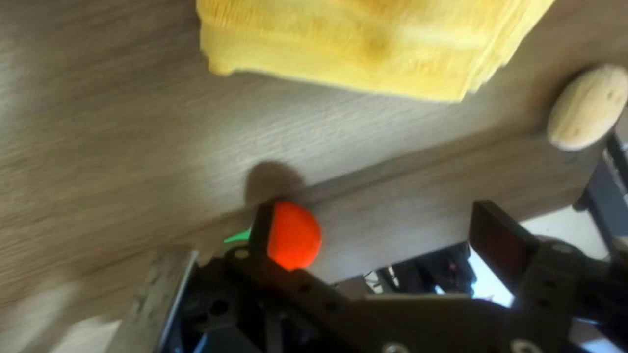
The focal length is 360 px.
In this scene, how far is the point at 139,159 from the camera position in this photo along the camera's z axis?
216 millimetres

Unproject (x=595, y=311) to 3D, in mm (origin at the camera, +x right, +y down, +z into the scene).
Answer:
(81, 38, 104)

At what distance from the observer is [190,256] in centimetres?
11.3

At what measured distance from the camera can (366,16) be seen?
0.172 metres

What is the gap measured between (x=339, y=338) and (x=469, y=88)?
0.597ft

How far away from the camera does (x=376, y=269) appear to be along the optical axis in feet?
1.248

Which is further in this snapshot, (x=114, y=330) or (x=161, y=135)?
(x=114, y=330)

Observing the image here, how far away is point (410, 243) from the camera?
355 millimetres

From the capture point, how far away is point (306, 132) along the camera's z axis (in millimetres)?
228

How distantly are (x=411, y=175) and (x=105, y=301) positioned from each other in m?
0.284

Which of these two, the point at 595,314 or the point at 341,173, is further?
the point at 341,173

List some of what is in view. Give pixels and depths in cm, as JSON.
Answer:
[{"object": "round red-orange toy", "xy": [297, 235], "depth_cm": 25.7}]

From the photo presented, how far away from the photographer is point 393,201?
0.984 feet

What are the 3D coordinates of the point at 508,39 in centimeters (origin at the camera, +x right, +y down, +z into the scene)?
(10.3, -7.4, 19.3)

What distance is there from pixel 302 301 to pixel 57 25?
0.161 m

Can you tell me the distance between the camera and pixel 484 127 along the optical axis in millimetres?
259

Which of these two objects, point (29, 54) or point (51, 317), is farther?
point (51, 317)

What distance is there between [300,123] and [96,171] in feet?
0.411
